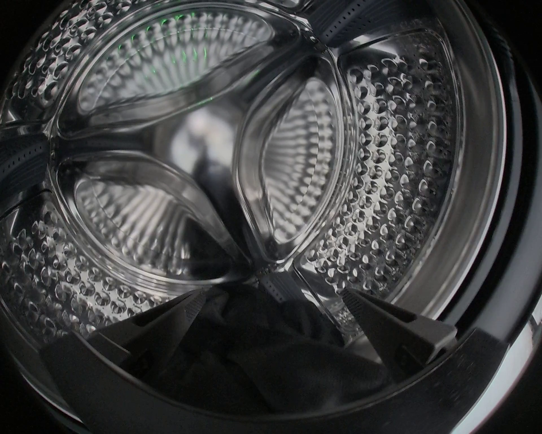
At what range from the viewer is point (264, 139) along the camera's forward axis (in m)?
0.175

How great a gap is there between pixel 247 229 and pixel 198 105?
6.86 inches

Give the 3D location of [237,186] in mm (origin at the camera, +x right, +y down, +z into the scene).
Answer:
(-42, -39, 181)

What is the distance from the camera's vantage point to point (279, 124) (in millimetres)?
179

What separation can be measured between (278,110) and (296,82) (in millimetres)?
54

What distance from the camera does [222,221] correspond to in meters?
0.200

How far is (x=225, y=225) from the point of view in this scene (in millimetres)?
205

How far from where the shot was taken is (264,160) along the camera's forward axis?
18.9cm

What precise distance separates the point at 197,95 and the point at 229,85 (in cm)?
3.7

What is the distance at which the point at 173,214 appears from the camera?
170 millimetres

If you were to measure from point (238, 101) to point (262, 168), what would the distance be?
0.089 m

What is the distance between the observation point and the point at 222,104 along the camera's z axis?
0.427 ft

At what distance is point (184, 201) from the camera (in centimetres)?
17.2

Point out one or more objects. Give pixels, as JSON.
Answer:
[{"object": "dark garment", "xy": [282, 361]}]

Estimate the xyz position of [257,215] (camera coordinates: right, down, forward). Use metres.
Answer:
(-0.019, -0.002, 0.219)
